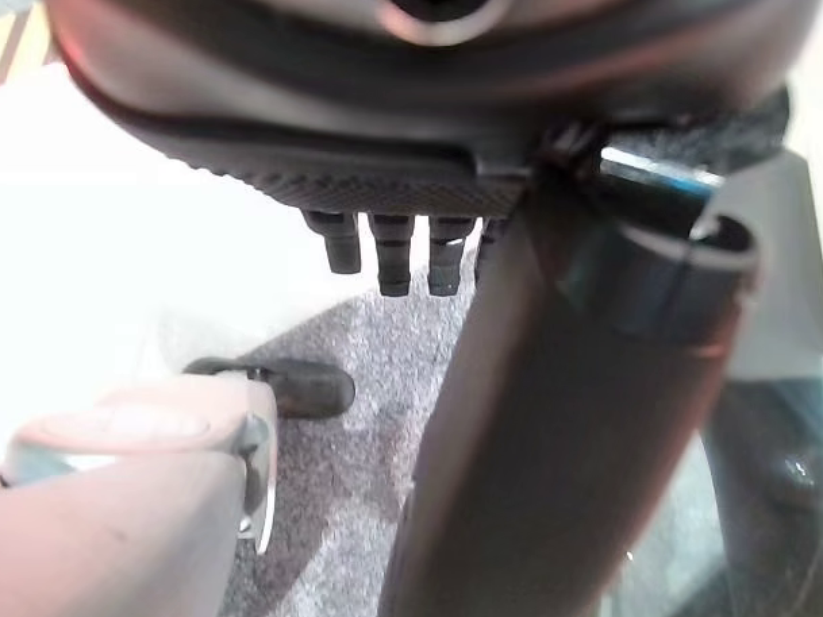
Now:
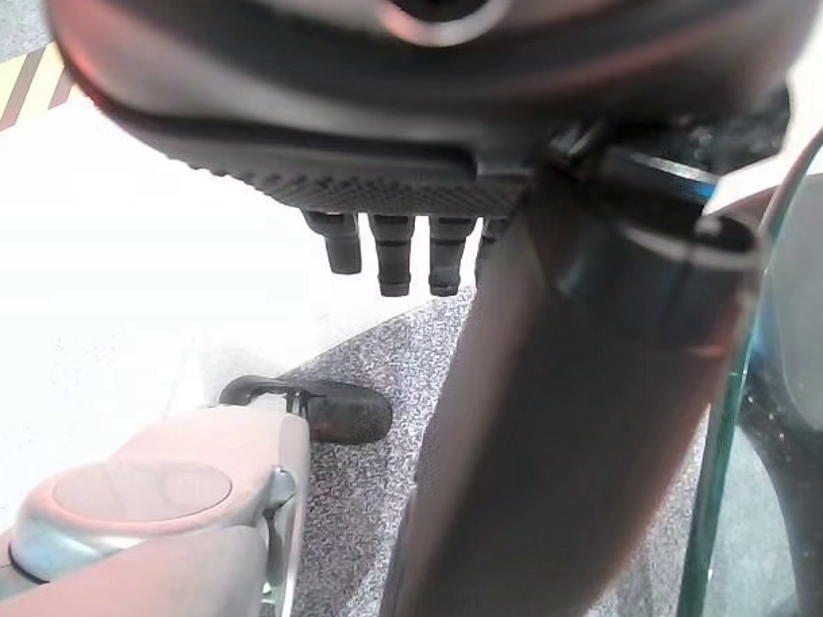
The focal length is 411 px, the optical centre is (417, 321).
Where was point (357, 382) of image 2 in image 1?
[319, 360]
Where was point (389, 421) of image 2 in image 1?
[352, 396]
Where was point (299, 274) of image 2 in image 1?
[257, 255]
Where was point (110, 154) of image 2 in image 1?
[55, 135]
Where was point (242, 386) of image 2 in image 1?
[204, 365]
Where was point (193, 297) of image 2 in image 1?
[149, 280]
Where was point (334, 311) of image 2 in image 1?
[294, 290]
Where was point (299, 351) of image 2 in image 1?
[260, 331]
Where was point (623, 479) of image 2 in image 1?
on the gripper
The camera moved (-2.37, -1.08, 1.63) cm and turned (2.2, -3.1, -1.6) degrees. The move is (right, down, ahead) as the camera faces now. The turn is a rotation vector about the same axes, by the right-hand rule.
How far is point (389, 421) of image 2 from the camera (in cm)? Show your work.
Match in image 1: (352, 396)
Lens distortion: small
With the camera's turn undone = (352, 396) rotated by (-2.2, 3.1, 1.6) degrees = (372, 410)
Disparity in x = 372 - 389 = -17 px
Pixels from centre = 372 - 417 = -45 px
Depth = (focal length · move right - pixels from centre · move ahead) / disparity = (411 · (-2.37) - (-45) · 1.63) / (-17) = (-974.07 - (-73.35)) / (-17) = -900.72 / (-17) = 53.0 cm
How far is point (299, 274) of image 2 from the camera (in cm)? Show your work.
Match in image 1: (257, 255)
Lens distortion: small
With the camera's turn undone = (257, 255) rotated by (-2.2, 3.1, 1.6) degrees = (285, 268)
Disparity in x = 285 - 299 = -14 px
Pixels from centre = 285 - 417 = -132 px
Depth = (focal length · move right - pixels from centre · move ahead) / disparity = (411 · (-2.37) - (-132) · 1.63) / (-14) = (-974.07 - (-215.16)) / (-14) = -758.91 / (-14) = 54.2 cm
